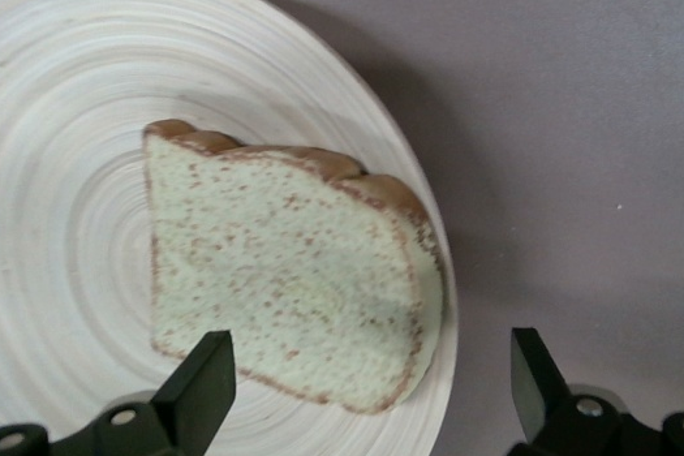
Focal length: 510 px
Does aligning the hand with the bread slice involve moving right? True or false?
false
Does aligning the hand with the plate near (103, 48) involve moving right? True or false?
false
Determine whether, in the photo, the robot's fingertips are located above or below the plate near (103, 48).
below
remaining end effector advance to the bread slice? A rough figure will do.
~5 cm
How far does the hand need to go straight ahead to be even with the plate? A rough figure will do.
~7 cm
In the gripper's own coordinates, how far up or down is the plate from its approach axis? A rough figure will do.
up by 10 cm
